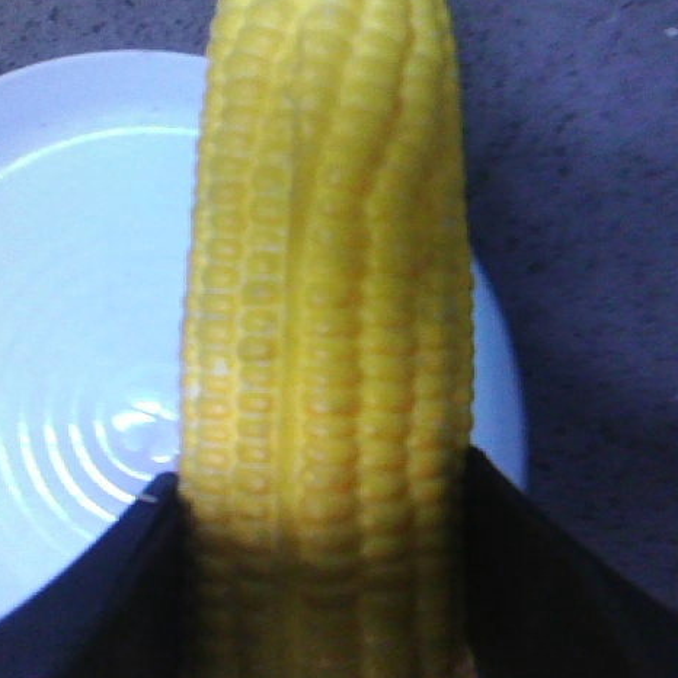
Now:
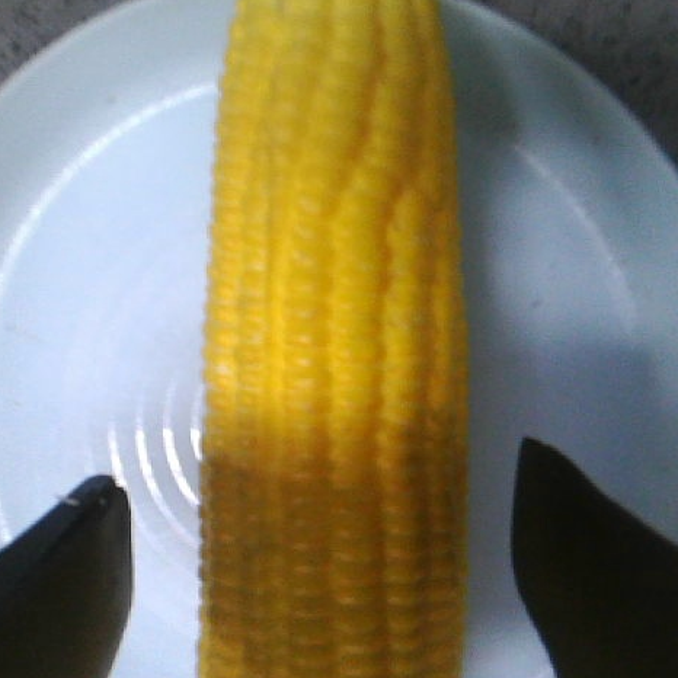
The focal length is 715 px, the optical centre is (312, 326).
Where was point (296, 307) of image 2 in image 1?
moved
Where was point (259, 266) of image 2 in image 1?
moved
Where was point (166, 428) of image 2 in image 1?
[47, 408]
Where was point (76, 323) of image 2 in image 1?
out of view
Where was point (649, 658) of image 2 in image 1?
on the gripper
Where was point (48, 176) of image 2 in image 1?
out of view
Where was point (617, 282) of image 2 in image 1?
hidden
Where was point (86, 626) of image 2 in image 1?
on the gripper
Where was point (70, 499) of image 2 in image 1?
on the gripper
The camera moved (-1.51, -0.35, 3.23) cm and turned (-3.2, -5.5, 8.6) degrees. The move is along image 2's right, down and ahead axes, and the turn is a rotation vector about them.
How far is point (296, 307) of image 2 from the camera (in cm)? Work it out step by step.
Match in image 1: it moved, so can't triangulate
Estimated depth ~ 11.1 cm
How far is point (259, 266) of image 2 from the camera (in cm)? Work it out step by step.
Match in image 1: it moved, so can't triangulate
Estimated depth ~ 11.4 cm
